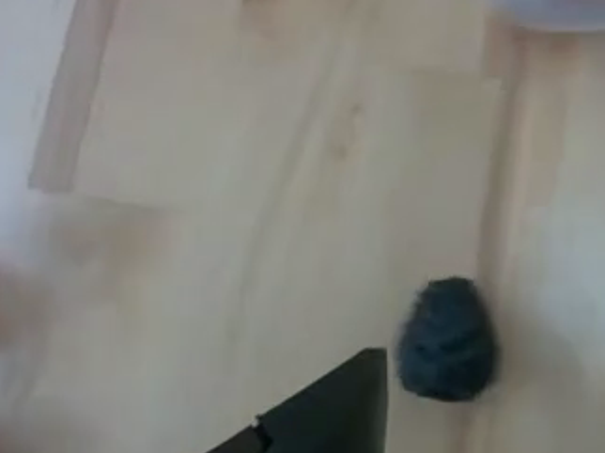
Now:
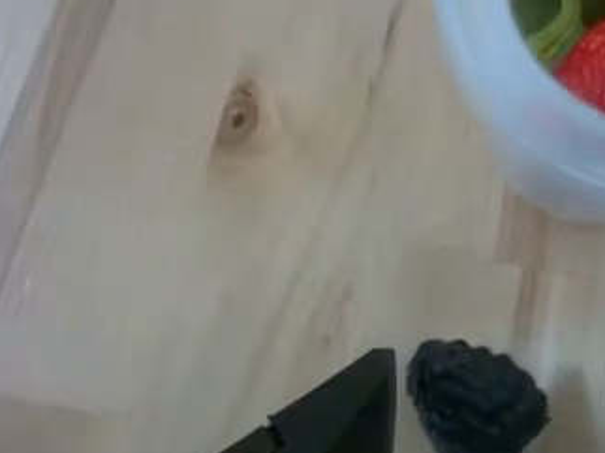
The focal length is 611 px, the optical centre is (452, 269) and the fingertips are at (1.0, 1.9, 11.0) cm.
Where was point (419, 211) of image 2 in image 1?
[414, 38]
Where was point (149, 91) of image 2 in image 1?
out of view
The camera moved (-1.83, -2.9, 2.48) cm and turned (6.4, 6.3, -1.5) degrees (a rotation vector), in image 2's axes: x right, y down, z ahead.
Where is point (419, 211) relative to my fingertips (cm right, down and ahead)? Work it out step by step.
Same point in image 1: (414, 38)
Lens distortion: small
Without the rotation = (414, 38) rotated by (-6.4, -6.3, 1.5) degrees = (353, 109)
Shift in y = 109 - 211 = -102 px
Pixels from centre = 109 - 269 = -160 px
Depth = (focal length * move down - pixels from centre * move ahead) / shift = (611 * (-2.9) - (-160) * 2.48) / (-102) = (-1771.9 - (-396.8)) / (-102) = -1375.1 / (-102) = 13.5 cm
Right of the camera = (x - centre x) * depth / focal length = (419 - 452) * 13.5 / 611 = -0.7 cm
Down from the camera = (y - centre y) * depth / focal length = (211 - 269) * 13.5 / 611 = -1.3 cm
From the fingertips = (right, down, depth) - fingertips = (-0.7, -1.3, 13.5) - (1.0, 1.9, 11.0) = (-1.7, -3.2, 2.5) cm
Would the fingertips close on that exact spot? no
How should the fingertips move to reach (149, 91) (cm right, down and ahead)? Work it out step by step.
Same point in image 1: out of view, so can't triangulate
Depth ≈ 13.7 cm
Right of the camera = (x - centre x) * depth / focal length = (149 - 452) * 13.7 / 611 = -6.8 cm
Down from the camera = (y - centre y) * depth / focal length = (91 - 269) * 13.7 / 611 = -4.0 cm
From the fingertips = (right, down, depth) - fingertips = (-6.8, -4.0, 13.7) - (1.0, 1.9, 11.0) = (-7.8, -5.9, 2.7) cm
Would the fingertips close on that exact spot? no
